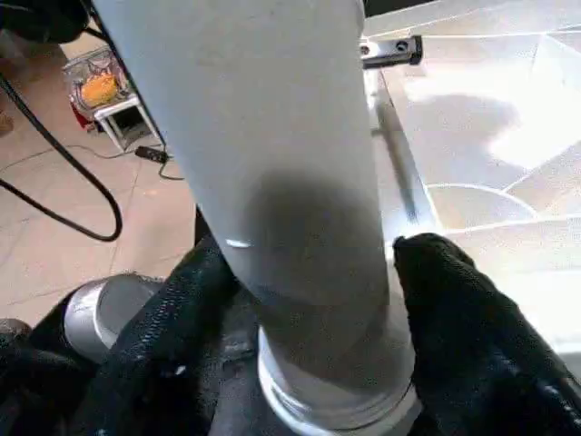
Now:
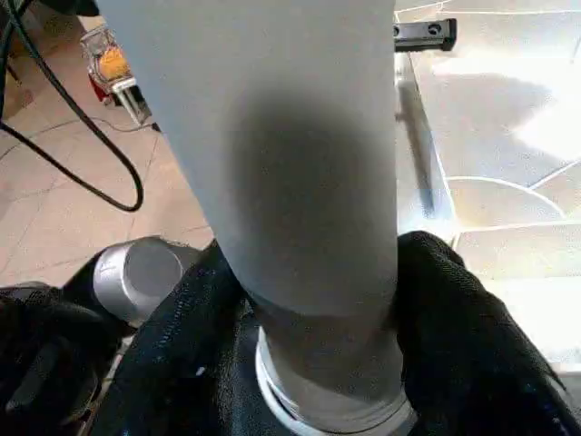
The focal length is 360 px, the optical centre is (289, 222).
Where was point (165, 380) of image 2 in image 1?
on the gripper
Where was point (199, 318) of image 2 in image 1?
on the gripper
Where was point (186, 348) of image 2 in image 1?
on the gripper
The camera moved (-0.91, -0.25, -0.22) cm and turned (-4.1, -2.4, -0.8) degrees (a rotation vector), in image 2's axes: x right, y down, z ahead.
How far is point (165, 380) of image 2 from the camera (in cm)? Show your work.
Match in image 1: it moves with the camera, so can't triangulate
Depth ≈ 6.3 cm
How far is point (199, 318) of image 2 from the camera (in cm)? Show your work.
Match in image 1: it moves with the camera, so can't triangulate
Depth ≈ 7.3 cm
